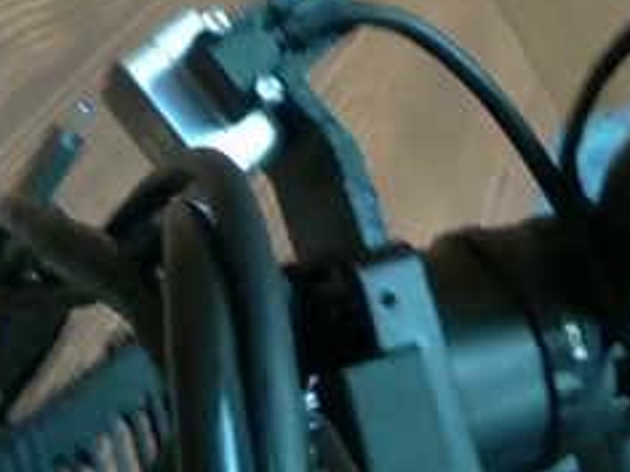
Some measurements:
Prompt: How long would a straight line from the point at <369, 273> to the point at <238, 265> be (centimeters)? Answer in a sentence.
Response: The point at <369, 273> and the point at <238, 265> are 8.7 cm apart.

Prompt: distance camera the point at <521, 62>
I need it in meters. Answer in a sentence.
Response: The camera sees the point at <521, 62> at a depth of 0.869 m.

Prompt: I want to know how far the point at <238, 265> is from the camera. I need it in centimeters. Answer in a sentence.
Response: From the lens, the point at <238, 265> is about 7.8 cm away.

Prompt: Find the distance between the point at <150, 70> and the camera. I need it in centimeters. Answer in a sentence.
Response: The point at <150, 70> has a depth from the camera of 18.7 cm.

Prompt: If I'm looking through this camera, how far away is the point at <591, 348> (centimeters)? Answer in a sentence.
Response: From the lens, the point at <591, 348> is about 20.0 cm away.

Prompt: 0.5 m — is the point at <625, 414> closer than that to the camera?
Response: Yes.

